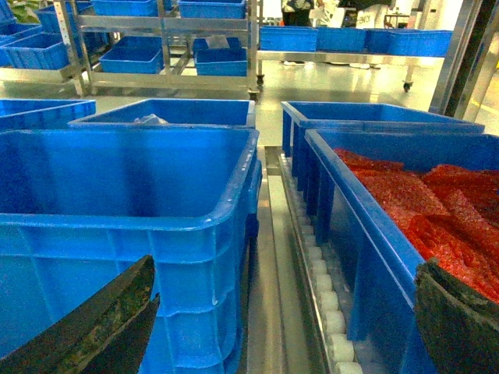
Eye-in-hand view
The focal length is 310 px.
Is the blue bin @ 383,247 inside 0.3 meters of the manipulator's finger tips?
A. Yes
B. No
A.
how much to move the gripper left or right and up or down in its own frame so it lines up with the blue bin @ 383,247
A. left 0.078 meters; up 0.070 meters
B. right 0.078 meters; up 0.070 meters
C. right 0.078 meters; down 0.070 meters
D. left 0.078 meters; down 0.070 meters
C.
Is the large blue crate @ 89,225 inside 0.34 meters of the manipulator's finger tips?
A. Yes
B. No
A.
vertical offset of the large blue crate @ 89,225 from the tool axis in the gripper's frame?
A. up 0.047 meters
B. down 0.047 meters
B.
